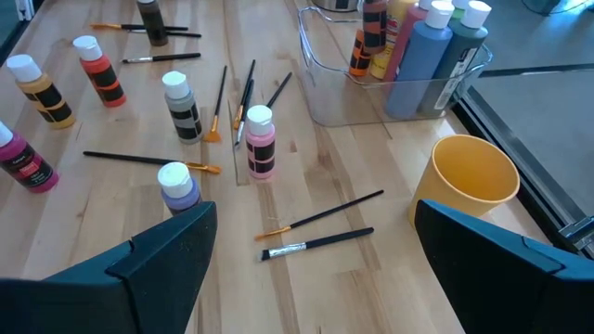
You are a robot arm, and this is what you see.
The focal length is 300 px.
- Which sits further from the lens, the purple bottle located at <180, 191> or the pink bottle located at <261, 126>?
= pink bottle
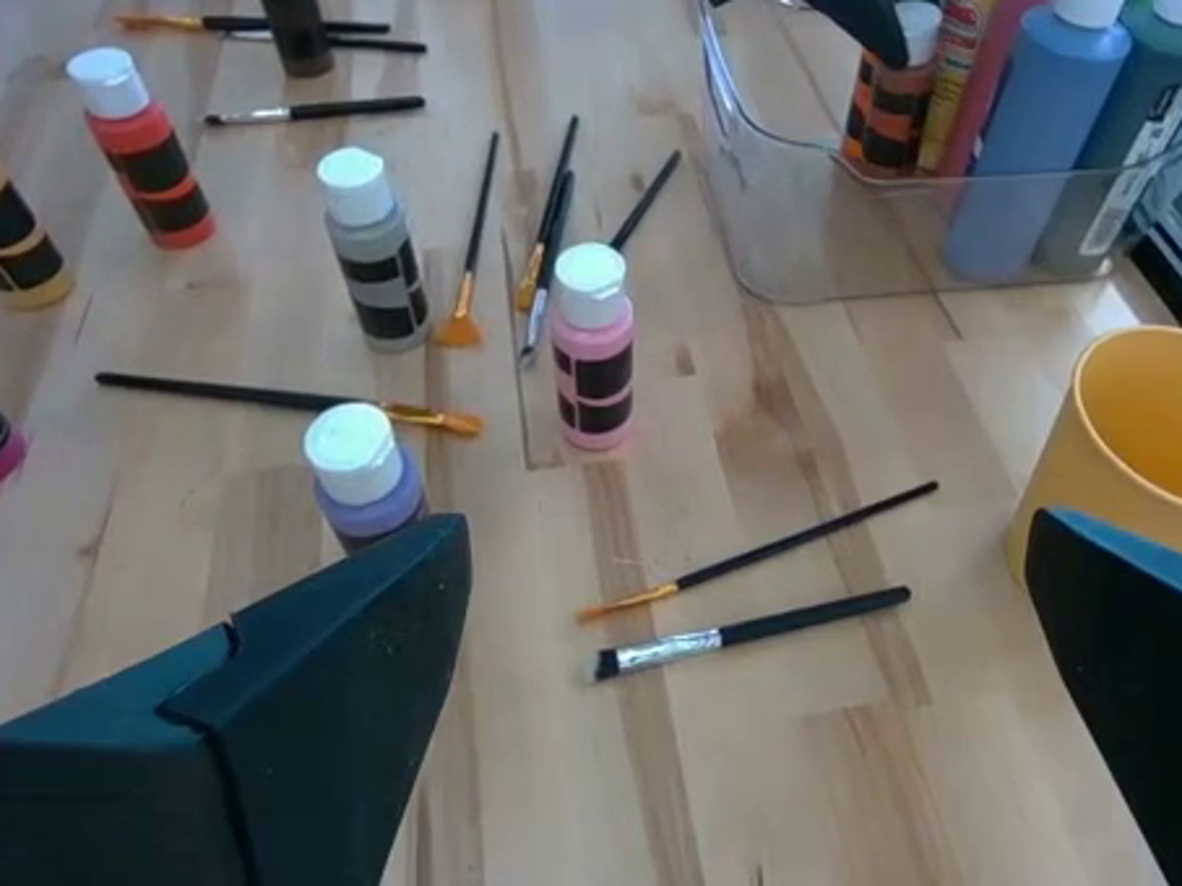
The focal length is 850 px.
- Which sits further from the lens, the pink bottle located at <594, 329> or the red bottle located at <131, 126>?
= red bottle
